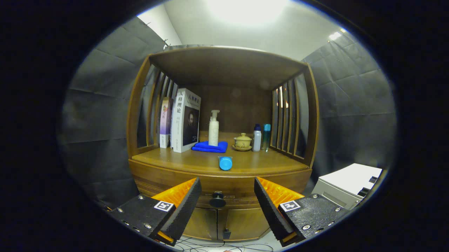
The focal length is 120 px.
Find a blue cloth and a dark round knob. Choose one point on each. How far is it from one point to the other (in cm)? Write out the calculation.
Blue cloth: at (201, 146), depth ≈ 45.3 cm
Dark round knob: at (217, 202), depth ≈ 20.9 cm
Offset in the image plane ≈ 13.9 cm
Depth offset = 45.3 − 20.9 = 24.4 cm
Distance = √(offset in the image plane² + depth offset²) = √(13.9² + 24.4²) = 28.1 cm
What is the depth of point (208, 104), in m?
0.608
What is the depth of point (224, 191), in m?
0.244
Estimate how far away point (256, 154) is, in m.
0.438
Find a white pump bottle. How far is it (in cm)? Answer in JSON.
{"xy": [214, 123], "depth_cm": 50.6}
